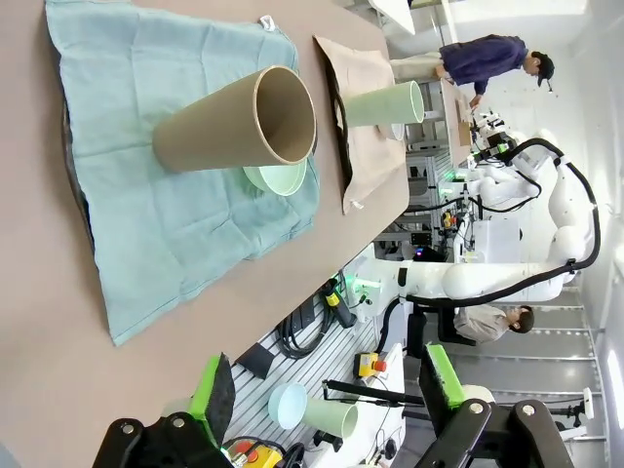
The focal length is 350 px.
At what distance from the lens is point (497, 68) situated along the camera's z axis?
208.4 cm

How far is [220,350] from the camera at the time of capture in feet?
1.46

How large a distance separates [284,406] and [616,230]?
4.38 metres

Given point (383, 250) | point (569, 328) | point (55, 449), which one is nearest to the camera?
point (55, 449)

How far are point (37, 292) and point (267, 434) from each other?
65.5 centimetres

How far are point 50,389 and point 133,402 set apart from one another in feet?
0.33

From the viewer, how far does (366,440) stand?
1067 mm

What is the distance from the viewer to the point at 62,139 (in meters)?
0.26

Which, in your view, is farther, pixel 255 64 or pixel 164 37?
pixel 255 64

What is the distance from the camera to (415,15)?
3.32 meters

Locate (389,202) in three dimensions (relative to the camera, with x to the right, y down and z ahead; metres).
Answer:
(0.223, -0.106, 0.985)

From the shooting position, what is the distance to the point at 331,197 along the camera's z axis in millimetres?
699

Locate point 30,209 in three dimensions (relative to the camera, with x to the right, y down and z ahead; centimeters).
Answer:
(-24.6, -2.7, 24.2)

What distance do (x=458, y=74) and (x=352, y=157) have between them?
6.722ft

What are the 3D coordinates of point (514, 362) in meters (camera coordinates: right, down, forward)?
(2.554, 1.537, 3.761)

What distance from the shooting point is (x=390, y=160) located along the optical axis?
941mm

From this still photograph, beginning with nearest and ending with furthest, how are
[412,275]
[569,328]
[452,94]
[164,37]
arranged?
[164,37] < [412,275] < [452,94] < [569,328]

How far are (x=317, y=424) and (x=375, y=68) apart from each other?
0.92 meters

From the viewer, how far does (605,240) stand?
11.067 feet

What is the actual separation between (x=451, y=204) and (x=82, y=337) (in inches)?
103.38

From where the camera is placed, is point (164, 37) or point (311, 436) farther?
point (311, 436)

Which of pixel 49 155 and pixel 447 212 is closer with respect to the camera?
pixel 49 155

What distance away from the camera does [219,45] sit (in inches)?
16.08
